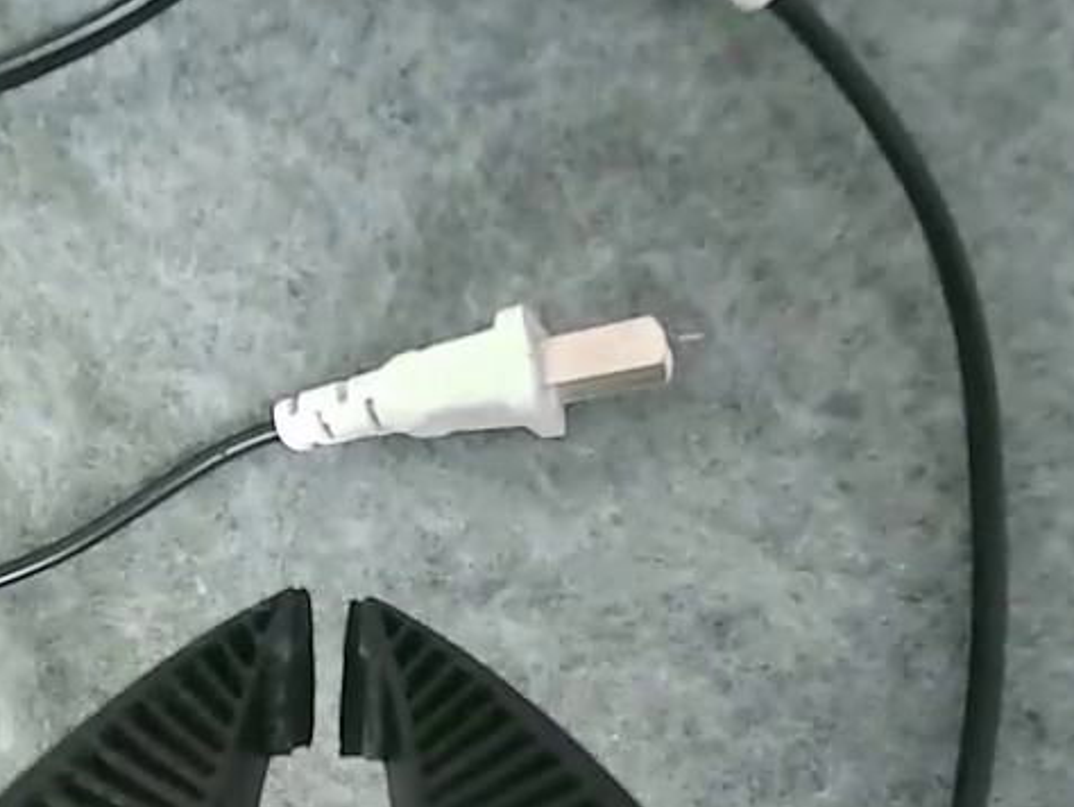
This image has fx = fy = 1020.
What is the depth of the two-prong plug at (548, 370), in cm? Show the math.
Physical size ≈ 4.6 cm
Opposite edges: (338, 380), (671, 365)
Apparent size = sqrt((671 - 338)^2 + (380 - 365)^2) = 333 px
Depth = focal length * physical size / apparent size = 1020 * 4.6 / 333 = 14.1 cm
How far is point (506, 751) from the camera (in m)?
0.10
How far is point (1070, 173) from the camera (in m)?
0.14
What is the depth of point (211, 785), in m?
0.10
